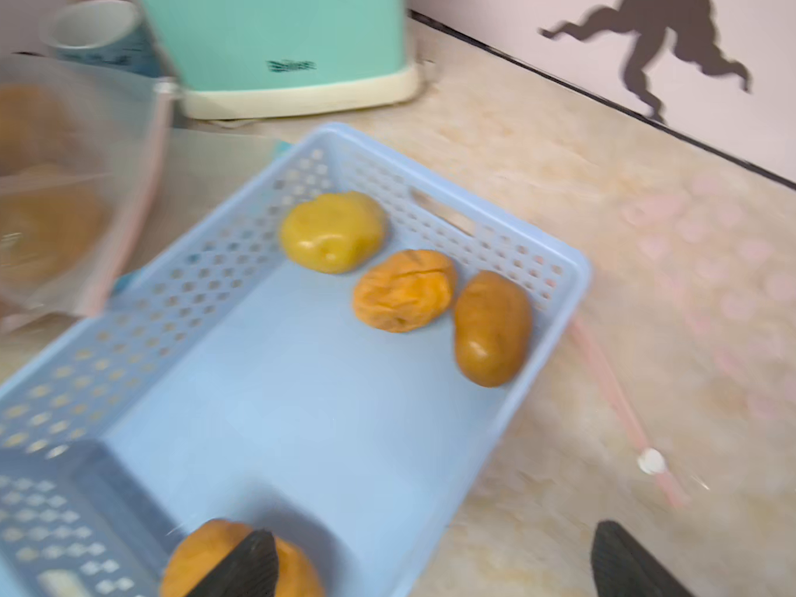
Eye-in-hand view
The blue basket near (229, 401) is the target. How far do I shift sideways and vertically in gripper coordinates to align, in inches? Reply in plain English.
Aligning the claw with the blue basket near (229, 401) in the tool frame takes 6.5 inches to the left and 3.9 inches down.

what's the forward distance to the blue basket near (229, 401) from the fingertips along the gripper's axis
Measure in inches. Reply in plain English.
The approach depth from the fingertips to the blue basket near (229, 401) is about 7.4 inches.

